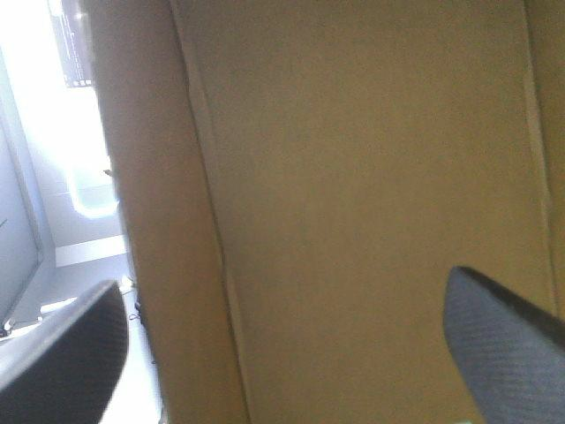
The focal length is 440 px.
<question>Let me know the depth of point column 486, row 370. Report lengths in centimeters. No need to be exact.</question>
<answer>10 centimeters</answer>
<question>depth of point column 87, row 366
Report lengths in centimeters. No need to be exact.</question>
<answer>10 centimeters</answer>
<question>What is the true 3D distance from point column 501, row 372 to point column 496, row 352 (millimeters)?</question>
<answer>4 millimeters</answer>
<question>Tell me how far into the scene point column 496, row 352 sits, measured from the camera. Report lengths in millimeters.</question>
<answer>95 millimeters</answer>
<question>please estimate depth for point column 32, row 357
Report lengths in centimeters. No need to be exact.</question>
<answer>8 centimeters</answer>
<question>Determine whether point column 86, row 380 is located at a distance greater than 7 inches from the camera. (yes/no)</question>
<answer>no</answer>
